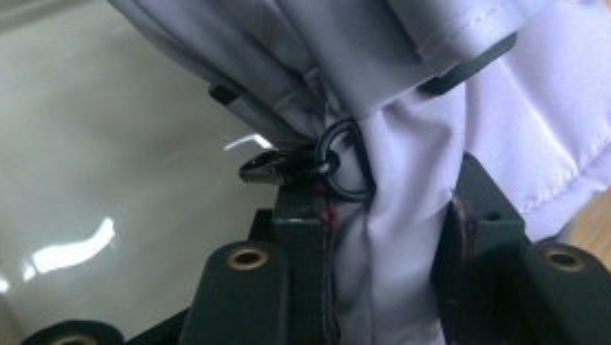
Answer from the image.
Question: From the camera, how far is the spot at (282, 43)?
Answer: Roughly 0.087 m

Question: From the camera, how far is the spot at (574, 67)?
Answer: Roughly 0.110 m

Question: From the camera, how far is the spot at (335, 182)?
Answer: Roughly 0.086 m

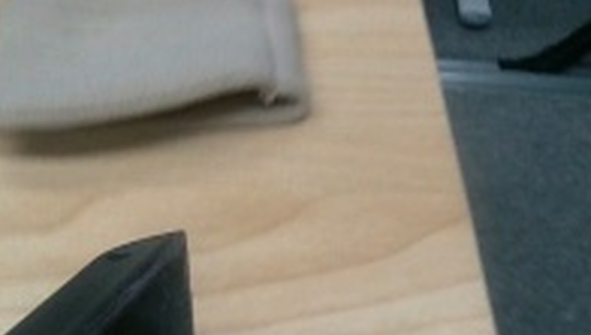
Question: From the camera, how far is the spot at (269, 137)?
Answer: Roughly 0.190 m

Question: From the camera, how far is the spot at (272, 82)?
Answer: Roughly 0.192 m

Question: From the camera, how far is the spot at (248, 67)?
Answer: Roughly 0.194 m

